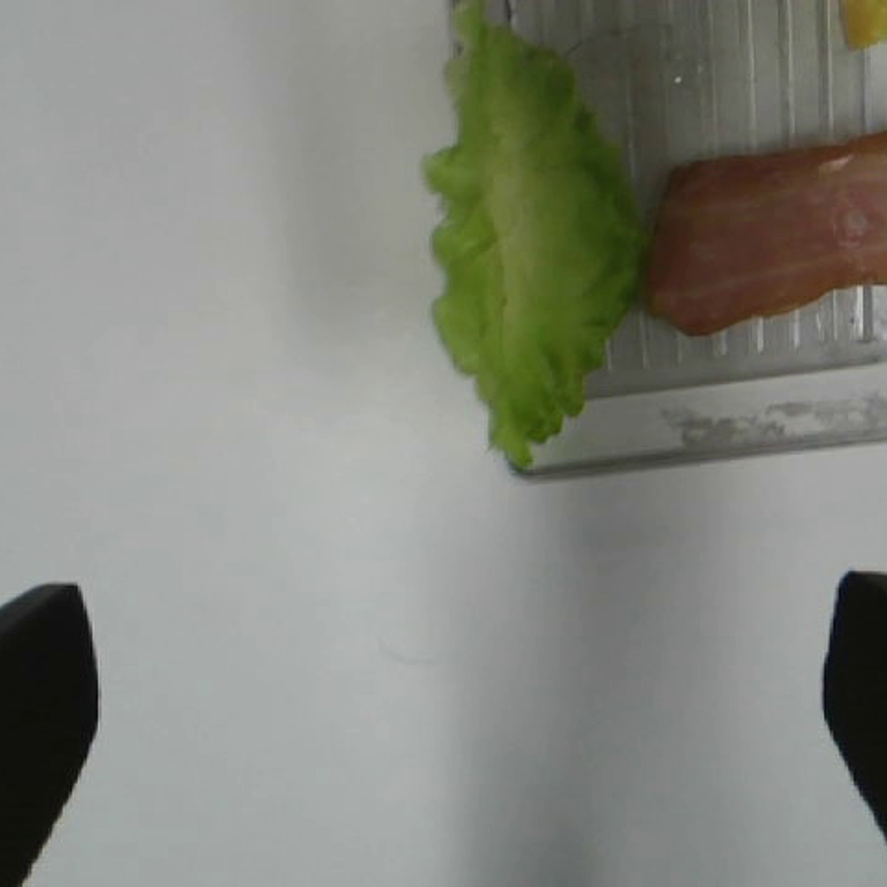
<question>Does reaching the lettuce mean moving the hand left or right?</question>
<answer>right</answer>
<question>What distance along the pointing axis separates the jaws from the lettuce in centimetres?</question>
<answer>around 14.6 cm</answer>
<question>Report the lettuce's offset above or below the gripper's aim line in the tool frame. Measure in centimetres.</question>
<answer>up 2.6 cm</answer>
